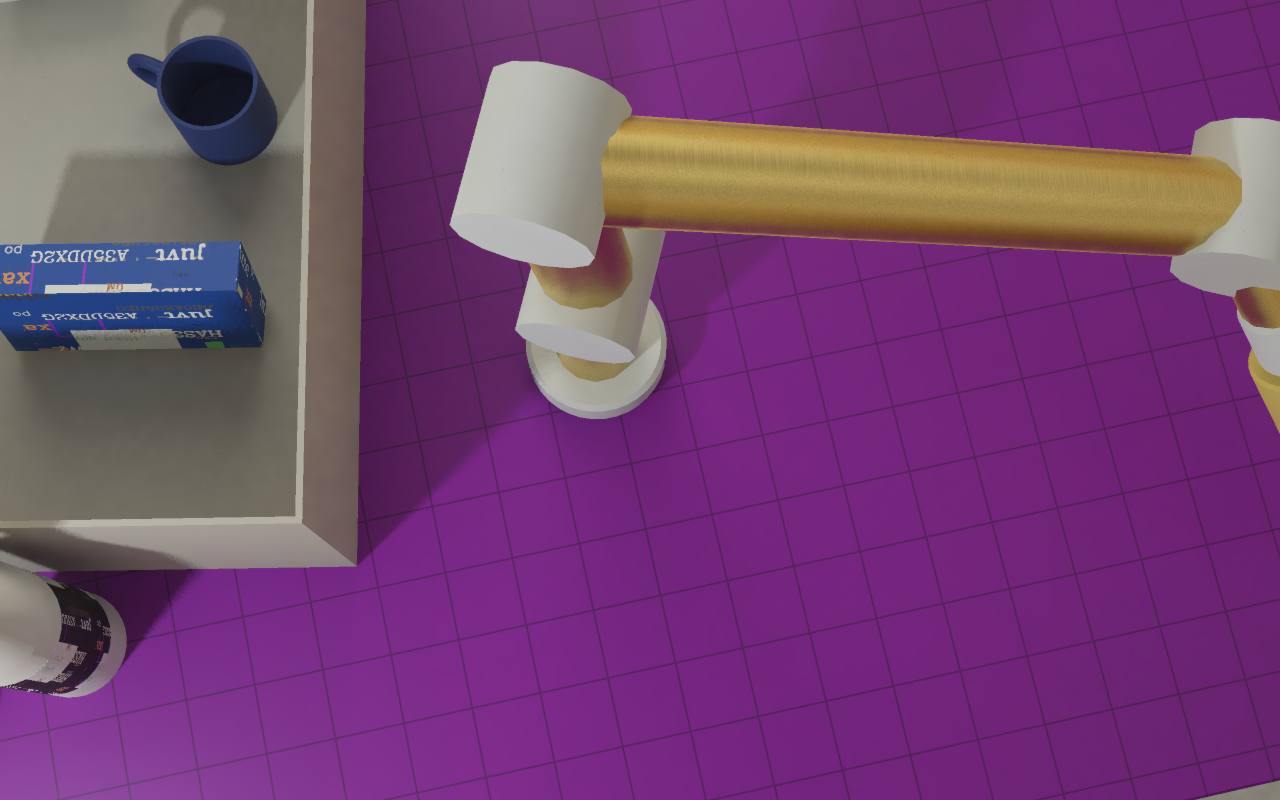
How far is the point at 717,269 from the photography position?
1.354 metres

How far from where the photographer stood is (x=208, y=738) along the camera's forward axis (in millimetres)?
1281

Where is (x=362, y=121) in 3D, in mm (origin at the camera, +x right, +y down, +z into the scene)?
(-211, -212, 1370)

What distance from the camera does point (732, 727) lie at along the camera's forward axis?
1.283 m

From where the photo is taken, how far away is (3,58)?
1385mm

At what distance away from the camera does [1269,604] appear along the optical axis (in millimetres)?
1303

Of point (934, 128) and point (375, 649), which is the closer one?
point (375, 649)

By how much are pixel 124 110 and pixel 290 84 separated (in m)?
0.128

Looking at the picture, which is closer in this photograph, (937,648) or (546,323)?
(546,323)

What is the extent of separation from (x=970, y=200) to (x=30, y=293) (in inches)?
25.76

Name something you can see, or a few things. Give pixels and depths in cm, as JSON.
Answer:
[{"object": "mug", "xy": [213, 97], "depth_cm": 137.5}]

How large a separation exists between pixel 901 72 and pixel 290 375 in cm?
52.0

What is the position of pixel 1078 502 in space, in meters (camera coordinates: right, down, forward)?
(0.321, 0.075, 1.318)

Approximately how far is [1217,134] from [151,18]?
802 mm

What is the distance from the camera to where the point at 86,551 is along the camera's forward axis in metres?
1.202

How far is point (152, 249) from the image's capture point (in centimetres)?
125.7

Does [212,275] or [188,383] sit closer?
[212,275]

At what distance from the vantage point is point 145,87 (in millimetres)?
1380
